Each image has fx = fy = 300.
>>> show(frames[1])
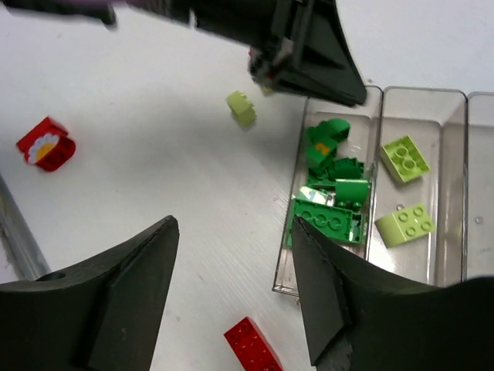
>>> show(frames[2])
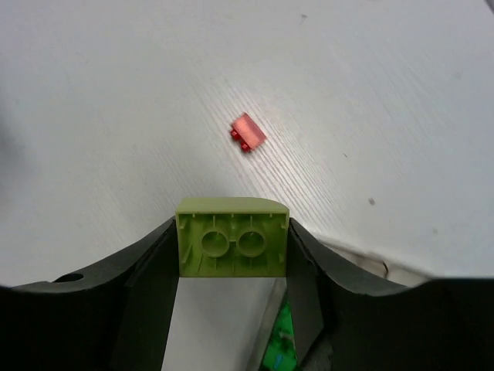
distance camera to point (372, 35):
0.312 meters
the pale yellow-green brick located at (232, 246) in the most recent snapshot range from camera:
0.135 meters
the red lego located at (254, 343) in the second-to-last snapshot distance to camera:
0.309 meters
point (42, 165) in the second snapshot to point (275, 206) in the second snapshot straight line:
0.290 meters
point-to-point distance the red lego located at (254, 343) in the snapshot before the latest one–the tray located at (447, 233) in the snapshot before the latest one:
0.235 meters
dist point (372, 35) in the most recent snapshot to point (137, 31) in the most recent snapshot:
0.246 meters
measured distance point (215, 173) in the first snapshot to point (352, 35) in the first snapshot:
0.269 meters
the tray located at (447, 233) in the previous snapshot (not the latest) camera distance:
0.319 meters
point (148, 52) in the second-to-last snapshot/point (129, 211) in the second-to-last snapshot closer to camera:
point (129, 211) in the second-to-last snapshot
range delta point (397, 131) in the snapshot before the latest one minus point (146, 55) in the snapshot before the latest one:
-0.116 meters
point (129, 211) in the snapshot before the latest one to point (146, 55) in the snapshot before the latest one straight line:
0.253 meters
